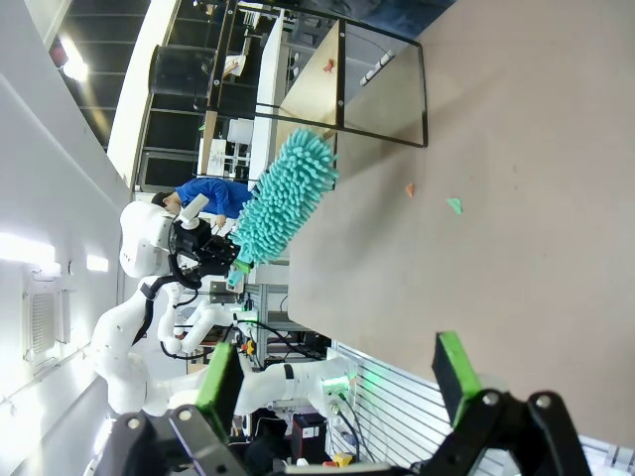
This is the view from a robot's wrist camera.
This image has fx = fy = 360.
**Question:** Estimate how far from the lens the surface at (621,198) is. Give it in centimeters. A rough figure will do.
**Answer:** 24 cm

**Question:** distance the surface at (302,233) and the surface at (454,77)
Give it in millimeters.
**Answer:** 757 mm

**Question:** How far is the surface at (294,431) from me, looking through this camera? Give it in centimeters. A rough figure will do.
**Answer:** 218 cm

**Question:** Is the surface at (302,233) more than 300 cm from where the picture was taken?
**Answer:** no

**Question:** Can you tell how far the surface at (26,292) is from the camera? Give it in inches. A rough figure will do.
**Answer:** 81 in

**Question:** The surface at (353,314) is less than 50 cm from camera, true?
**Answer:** no

